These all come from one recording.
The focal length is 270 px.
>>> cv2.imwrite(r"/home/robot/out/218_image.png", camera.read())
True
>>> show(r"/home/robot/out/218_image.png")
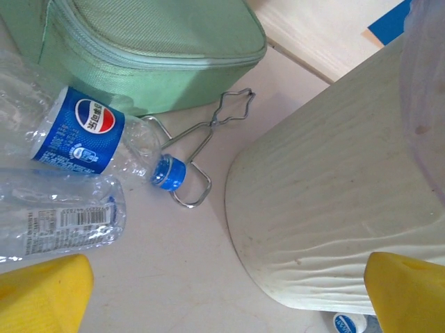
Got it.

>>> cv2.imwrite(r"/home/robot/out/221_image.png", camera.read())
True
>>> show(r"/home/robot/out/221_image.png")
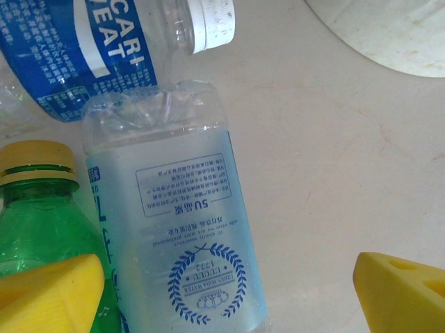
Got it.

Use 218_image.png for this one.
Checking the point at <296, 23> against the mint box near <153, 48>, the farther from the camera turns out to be the point at <296, 23>.
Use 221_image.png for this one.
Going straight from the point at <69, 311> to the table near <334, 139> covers 15.9 centimetres.
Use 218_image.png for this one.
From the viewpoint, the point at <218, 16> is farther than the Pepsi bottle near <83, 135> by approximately 9.8 centimetres.
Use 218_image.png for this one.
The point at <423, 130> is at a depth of 15.4 centimetres.
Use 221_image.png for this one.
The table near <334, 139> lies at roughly 17.1 centimetres from the camera.
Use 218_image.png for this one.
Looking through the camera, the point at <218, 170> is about 31.7 centimetres away.
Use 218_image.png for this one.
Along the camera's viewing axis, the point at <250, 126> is 38.9 centimetres out.
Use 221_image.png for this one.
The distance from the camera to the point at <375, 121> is 17.7 centimetres.
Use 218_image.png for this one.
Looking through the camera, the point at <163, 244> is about 24.1 centimetres away.
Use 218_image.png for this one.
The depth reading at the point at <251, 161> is 29.2 centimetres.
